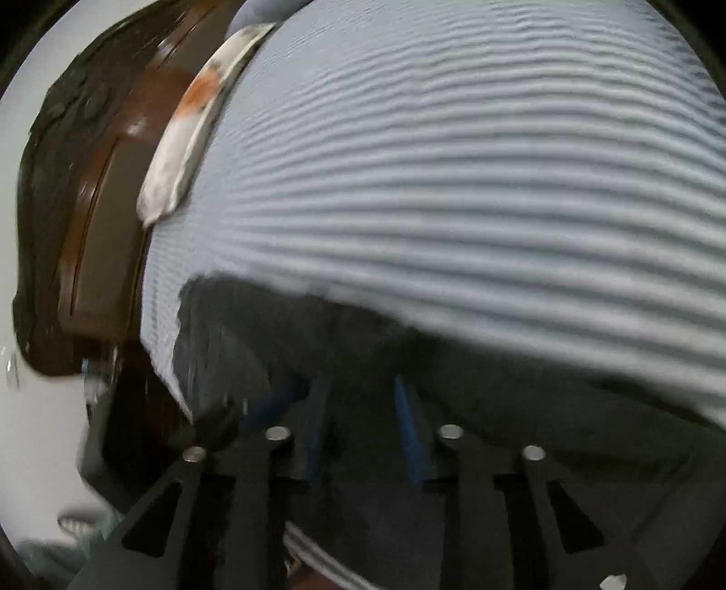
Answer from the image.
Find the distance between the surface at column 364, row 90 and the camera. Measure in centimeters. Answer in a sentence.

Measured from the camera, the surface at column 364, row 90 is 20.3 centimetres away.

Camera distance of the surface at column 255, row 416? Measure in centimeters. Answer in a sentence.

As far as I can tell, the surface at column 255, row 416 is 18.4 centimetres from the camera.

From the surface at column 380, row 310, how far is the surface at column 575, row 220? Measure in centimeters. Answer in a sentence.

Taking depth into account, the surface at column 380, row 310 and the surface at column 575, row 220 are 12.3 centimetres apart.

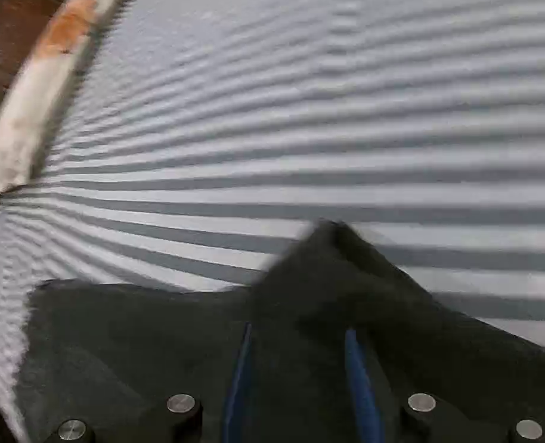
Find the distance between the surface at column 115, row 368 and the camera. Measure in centimeters. Answer in a sentence.

Measured from the camera, the surface at column 115, row 368 is 21.4 centimetres away.

Camera distance of the surface at column 355, row 193? Measure in centimeters. Answer in a sentence.

As far as I can tell, the surface at column 355, row 193 is 16.8 centimetres from the camera.

From the surface at column 36, row 151, how far is the surface at column 507, row 317? Measure in centimeters. Answer in a sentence.

Taking depth into account, the surface at column 36, row 151 and the surface at column 507, row 317 are 62.9 centimetres apart.

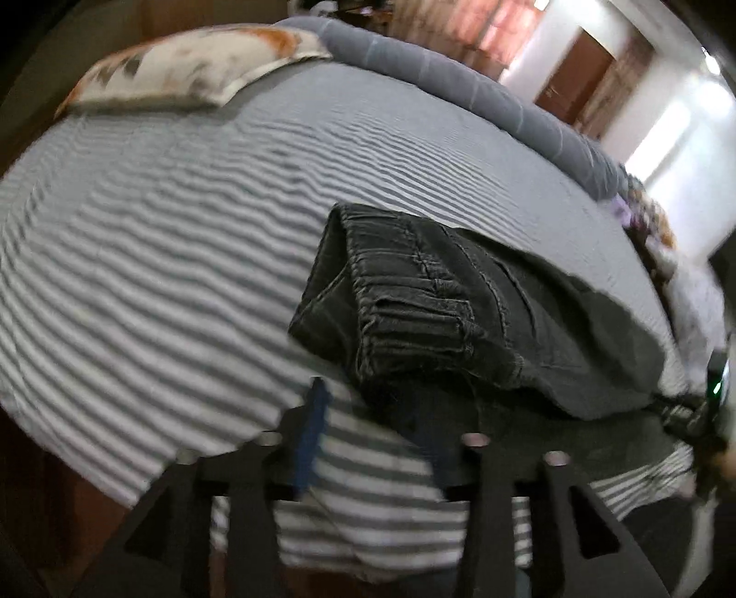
Find the distance between the surface at column 289, row 153 and the camera. Measure in centimeters. Answer in a sentence.

Measured from the camera, the surface at column 289, row 153 is 27.7 centimetres away.

Camera distance of the surface at column 405, row 401? Measure in centimeters. Answer in a sentence.

As far as I can tell, the surface at column 405, row 401 is 13.9 centimetres from the camera.

From the surface at column 183, row 114, how far is the surface at column 290, row 418? Measure in centimeters. Answer in a sentence.

Taking depth into account, the surface at column 183, row 114 and the surface at column 290, row 418 are 43.7 centimetres apart.

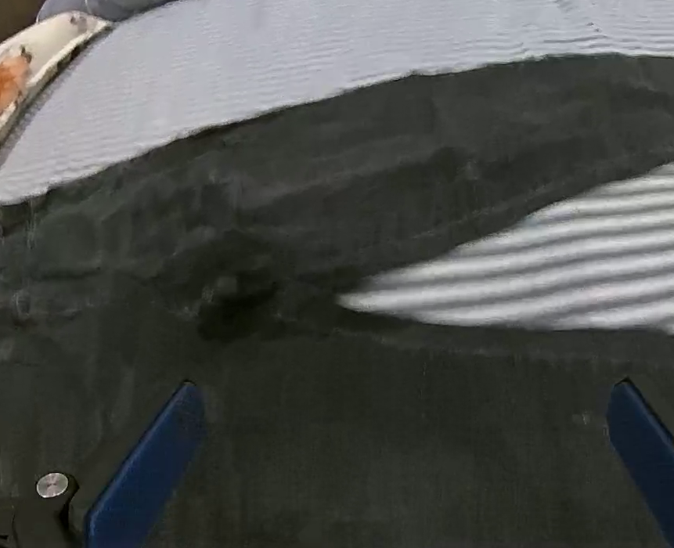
Find the distance between the surface at column 200, row 517 and the camera. Measure in centimeters. Answer in a sentence.

Measured from the camera, the surface at column 200, row 517 is 25.3 centimetres away.

Camera distance of the surface at column 271, row 261? Measure in centimeters. Answer in a sentence.

As far as I can tell, the surface at column 271, row 261 is 33.1 centimetres from the camera.

From the surface at column 244, row 135, how far is the surface at column 97, row 405? Measure in centimeters. Answer in a sentence.

Taking depth into account, the surface at column 244, row 135 and the surface at column 97, row 405 are 28.2 centimetres apart.

